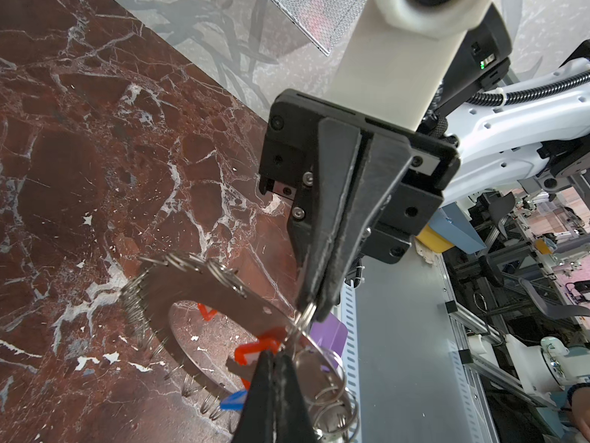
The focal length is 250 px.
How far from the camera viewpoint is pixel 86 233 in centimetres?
26.6

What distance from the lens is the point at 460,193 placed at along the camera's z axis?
14.76 inches

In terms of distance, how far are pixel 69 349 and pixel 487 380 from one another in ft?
3.100

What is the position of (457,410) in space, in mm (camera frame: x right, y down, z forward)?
(335, 368, 562)

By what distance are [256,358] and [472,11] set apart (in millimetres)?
150

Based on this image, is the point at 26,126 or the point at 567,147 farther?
the point at 567,147

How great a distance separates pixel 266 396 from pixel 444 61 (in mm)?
144

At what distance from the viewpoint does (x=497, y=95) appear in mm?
274

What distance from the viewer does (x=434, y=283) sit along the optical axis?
0.776 m

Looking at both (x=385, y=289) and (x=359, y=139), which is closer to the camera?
(x=359, y=139)

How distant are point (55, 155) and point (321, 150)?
339 millimetres

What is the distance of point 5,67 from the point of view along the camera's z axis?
11.18 inches

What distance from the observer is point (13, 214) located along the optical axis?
23.1 cm

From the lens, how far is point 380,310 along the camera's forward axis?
548 millimetres

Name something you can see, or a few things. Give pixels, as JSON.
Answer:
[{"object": "red-orange plastic-headed key", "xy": [248, 352]}, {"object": "flat grey metal gear-like keyring", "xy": [188, 286]}]

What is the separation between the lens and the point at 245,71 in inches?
23.50

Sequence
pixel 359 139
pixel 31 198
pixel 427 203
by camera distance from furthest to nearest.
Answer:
1. pixel 31 198
2. pixel 427 203
3. pixel 359 139

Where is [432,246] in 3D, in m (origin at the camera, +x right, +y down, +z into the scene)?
(0.403, 0.070, 0.793)
